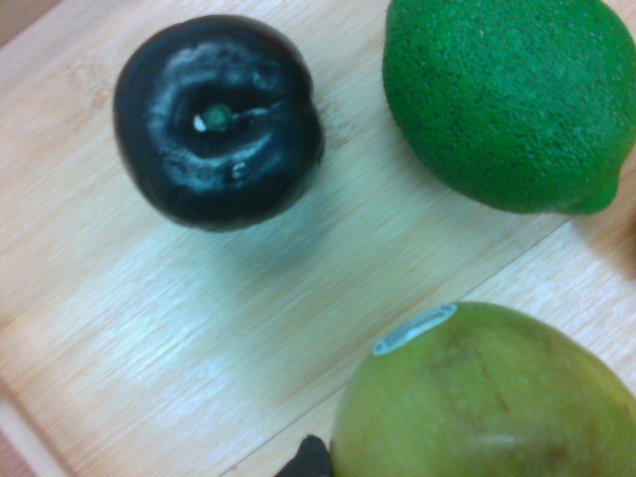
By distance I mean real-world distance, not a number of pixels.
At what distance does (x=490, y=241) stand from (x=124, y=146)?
5.11 inches

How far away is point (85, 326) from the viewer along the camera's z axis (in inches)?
8.53

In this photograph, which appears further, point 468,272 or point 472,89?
point 468,272

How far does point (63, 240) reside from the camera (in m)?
0.217

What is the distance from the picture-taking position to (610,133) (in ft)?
0.532

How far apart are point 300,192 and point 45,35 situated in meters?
0.115

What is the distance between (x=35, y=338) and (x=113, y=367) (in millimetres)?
29

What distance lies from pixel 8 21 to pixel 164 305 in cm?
11.3

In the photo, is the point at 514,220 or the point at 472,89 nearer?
the point at 472,89

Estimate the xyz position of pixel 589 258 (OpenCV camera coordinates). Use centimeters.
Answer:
(9.8, 0.9, 21.9)

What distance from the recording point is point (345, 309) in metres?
0.220

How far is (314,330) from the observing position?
0.220m

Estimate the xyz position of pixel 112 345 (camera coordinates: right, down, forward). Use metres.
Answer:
(-0.074, 0.040, 0.218)

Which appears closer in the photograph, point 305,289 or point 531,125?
point 531,125

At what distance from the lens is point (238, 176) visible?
0.166 meters

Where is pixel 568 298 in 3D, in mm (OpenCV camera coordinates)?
(90, 24, 219)

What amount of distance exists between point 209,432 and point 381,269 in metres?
0.086

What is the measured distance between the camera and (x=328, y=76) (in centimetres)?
21.9

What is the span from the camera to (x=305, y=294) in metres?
0.220

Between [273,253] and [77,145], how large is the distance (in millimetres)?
80

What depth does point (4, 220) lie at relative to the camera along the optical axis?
214 mm
